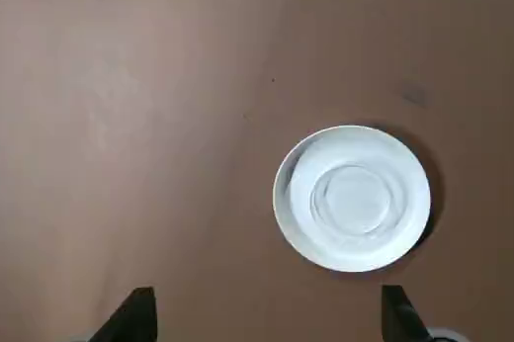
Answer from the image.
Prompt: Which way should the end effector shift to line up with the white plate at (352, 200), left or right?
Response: right

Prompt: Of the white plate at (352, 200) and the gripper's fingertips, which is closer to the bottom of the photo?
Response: the gripper's fingertips

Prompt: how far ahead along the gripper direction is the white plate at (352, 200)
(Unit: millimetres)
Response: 307 mm

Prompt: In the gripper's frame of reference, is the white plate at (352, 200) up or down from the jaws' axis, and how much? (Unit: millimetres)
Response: down by 36 mm

